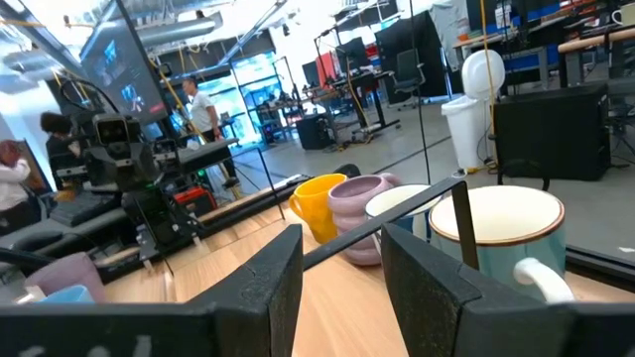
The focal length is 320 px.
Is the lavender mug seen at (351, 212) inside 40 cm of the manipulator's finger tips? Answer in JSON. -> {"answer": true}
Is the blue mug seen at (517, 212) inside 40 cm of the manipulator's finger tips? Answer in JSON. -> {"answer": true}
